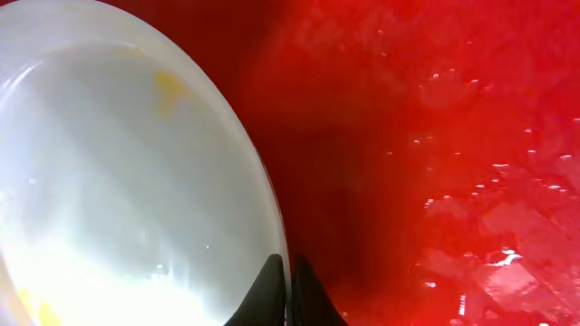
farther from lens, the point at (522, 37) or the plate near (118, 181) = the plate near (118, 181)
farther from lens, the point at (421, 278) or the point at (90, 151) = the point at (90, 151)
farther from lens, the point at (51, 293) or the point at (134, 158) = the point at (51, 293)
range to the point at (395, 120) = 8.9 cm
